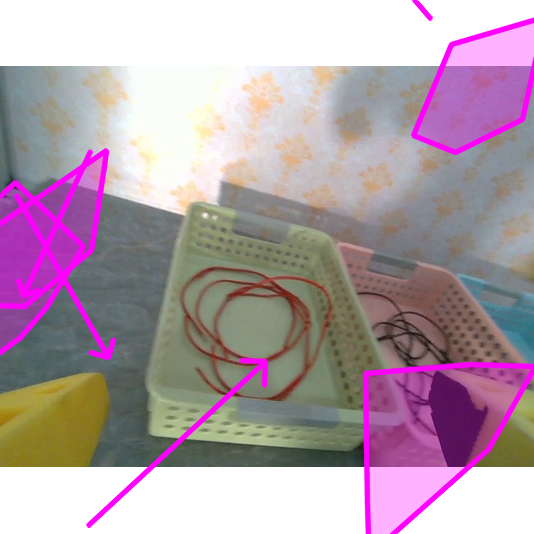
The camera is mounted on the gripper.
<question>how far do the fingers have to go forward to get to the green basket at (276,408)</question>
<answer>3.8 in or so.</answer>
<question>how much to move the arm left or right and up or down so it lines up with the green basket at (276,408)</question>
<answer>Jog 0.3 in to the right and 4.8 in down.</answer>
